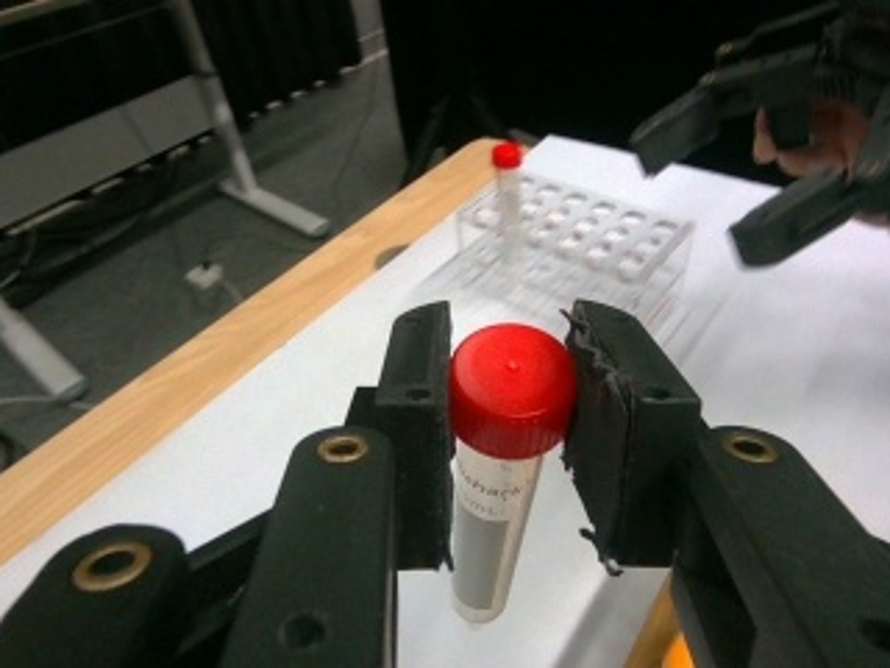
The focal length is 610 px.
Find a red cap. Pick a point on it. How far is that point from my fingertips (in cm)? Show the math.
Where the fingertips would meet: at (504, 375), depth ≈ 11.4 cm
Red cap: at (513, 374), depth ≈ 8.7 cm
Forward = object depth − fingertip depth = 8.7 − 11.4 = -2.7 cm
Right of the fingertips ≈ -0.1 cm
Down from the fingertips ≈ -0.2 cm
Straight-line distance = √(forward² + right² + down²) = √((-2.7)² + (-0.1)² + (-0.2)²) = 2.7 cm
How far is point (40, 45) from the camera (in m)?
1.688
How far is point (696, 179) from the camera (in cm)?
59.0
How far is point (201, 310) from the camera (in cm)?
156.0
